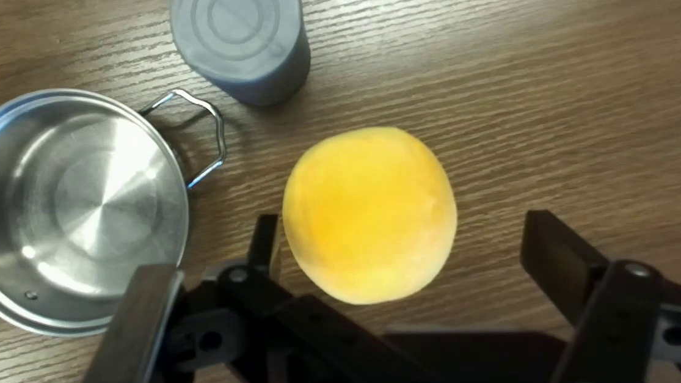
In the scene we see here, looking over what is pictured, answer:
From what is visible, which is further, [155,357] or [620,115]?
[620,115]

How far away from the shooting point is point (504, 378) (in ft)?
0.283

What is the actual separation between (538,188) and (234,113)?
14.8 centimetres

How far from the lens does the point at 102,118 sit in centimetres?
20.1

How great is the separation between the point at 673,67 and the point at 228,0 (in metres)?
0.201

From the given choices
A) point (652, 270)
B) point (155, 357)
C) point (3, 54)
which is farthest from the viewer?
point (3, 54)

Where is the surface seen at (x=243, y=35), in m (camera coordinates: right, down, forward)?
(-0.031, -0.050, 0.141)

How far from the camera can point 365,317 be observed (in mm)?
218

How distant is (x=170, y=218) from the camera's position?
20.7 cm

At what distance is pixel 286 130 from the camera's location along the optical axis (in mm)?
211

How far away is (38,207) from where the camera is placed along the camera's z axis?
205mm

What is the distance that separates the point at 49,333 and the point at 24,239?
0.048 meters

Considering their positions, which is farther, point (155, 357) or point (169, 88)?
point (169, 88)

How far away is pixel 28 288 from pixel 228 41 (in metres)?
0.146

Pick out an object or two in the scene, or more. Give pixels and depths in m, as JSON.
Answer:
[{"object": "grey cylinder", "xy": [237, 22], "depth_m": 0.140}, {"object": "silver pot", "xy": [85, 201], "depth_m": 0.207}, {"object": "yellow plush toy", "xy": [369, 214], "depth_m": 0.157}]

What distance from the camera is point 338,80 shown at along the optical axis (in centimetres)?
21.0

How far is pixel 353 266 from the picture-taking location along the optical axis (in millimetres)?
159

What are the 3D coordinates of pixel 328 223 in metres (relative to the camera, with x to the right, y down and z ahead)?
(-0.004, 0.011, 0.159)
